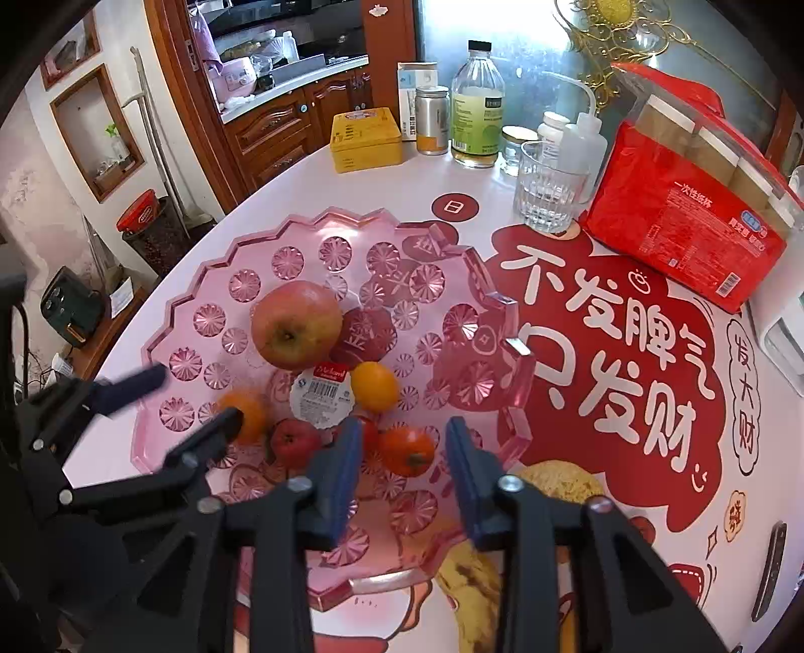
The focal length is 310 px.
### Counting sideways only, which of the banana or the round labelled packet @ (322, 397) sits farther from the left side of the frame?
the banana

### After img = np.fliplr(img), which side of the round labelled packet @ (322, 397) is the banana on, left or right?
left

